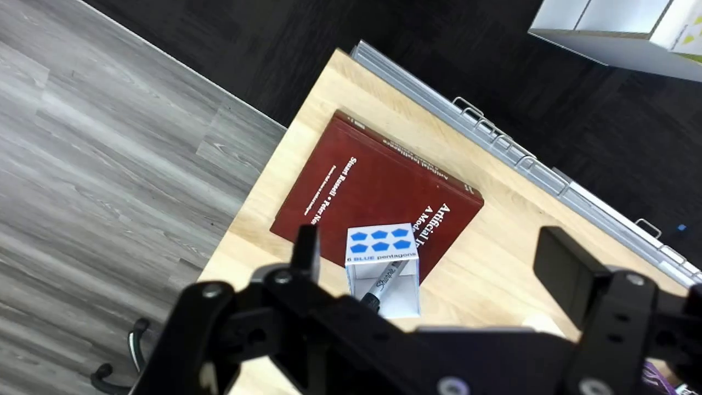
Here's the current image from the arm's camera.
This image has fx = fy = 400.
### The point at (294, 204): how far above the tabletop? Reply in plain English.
Relative to the tabletop, the height of the point at (294, 204) is 36 mm.

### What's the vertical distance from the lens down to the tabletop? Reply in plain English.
The lens's height over the tabletop is 552 mm.

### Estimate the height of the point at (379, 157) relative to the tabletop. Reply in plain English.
Relative to the tabletop, the height of the point at (379, 157) is 39 mm.

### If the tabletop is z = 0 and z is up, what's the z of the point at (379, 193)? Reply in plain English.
The point at (379, 193) is 38 mm above the tabletop.

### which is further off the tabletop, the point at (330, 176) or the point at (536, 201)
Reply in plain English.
Of the point at (330, 176) and the point at (536, 201), the point at (330, 176) is higher.

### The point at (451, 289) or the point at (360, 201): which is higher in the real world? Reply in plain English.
The one that's higher is the point at (360, 201).

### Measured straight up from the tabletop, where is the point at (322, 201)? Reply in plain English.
Relative to the tabletop, the height of the point at (322, 201) is 36 mm.

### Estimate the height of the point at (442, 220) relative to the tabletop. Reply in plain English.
Relative to the tabletop, the height of the point at (442, 220) is 38 mm.

